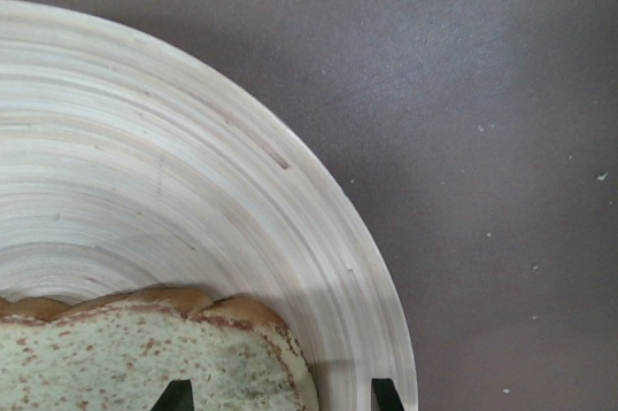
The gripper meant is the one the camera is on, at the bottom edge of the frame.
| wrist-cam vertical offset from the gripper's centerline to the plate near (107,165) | 3.4 inches up |
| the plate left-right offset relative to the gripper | 2.6 inches left |
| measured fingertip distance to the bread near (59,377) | 3.6 inches |
